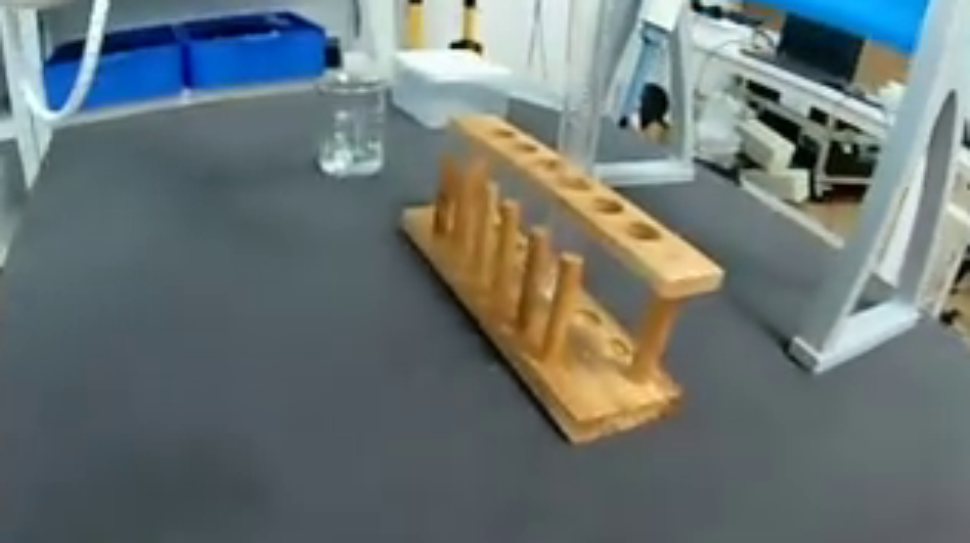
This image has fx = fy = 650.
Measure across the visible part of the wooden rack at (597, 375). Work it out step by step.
Physical size ≈ 10.5 cm
Edges: (503, 355), (615, 193)
Size in pixels = √((615 - 503)² + (355 - 193)²) = 197 px
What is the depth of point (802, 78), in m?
1.617
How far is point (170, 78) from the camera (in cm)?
166.8
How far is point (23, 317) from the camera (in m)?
0.370
